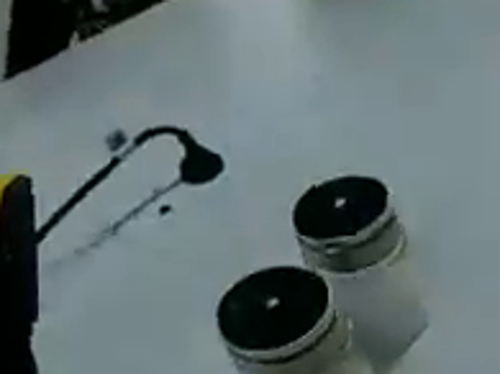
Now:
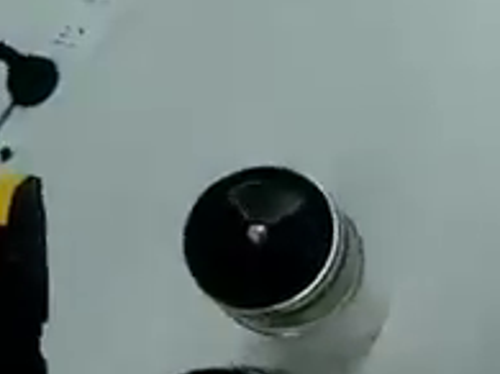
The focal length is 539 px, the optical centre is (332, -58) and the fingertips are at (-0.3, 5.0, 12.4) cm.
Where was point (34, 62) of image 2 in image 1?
[205, 154]
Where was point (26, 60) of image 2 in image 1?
[200, 150]
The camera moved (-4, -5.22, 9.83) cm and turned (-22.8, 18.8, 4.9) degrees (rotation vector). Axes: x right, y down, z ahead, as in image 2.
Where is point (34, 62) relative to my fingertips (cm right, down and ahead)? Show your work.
Match in image 1: (205, 154)
Lens distortion: noticeable, but triangulation still works here
Without the rotation = (205, 154) rotated by (22.8, -18.8, -4.9) degrees = (24, -41)
Disparity in y = -41 - 62 = -103 px
Pixels from centre = -41 - (-58) = 17 px
Depth = (focal length * move down - pixels from centre * move ahead) / disparity = (539 * (-5.22) - 17 * 9.83) / (-103) = (-2813.58 - 167.11) / (-103) = -2980.69 / (-103) = 28.9 cm
Right of the camera ~ -18.3 cm
Down from the camera ~ 7.4 cm
From the fingertips = (right, down, depth) - fingertips = (-18.3, 7.4, 28.9) - (-0.3, 5.0, 12.4) = (-18.0, 2.4, 16.5) cm
Between the fingers? no
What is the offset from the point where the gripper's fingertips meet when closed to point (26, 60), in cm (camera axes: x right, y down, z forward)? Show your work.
Match in image 1: (200, 150)
Lens distortion: noticeable, but triangulation still works here
Without the rotation = (200, 150) rotated by (22.8, -18.8, -4.9) degrees = (17, -44)
Disparity in y = -44 - 60 = -104 px
Pixels from centre = -44 - (-58) = 14 px
Depth = (focal length * move down - pixels from centre * move ahead) / disparity = (539 * (-5.22) - 14 * 9.83) / (-104) = (-2813.58 - 137.62) / (-104) = -2951.2 / (-104) = 28.4 cm
Right of the camera ~ -18.5 cm
Down from the camera ~ 7.1 cm
From the fingertips = (right, down, depth) - fingertips = (-18.5, 7.1, 28.4) - (-0.3, 5.0, 12.4) = (-18.2, 2.1, 16.0) cm
Between the fingers? no
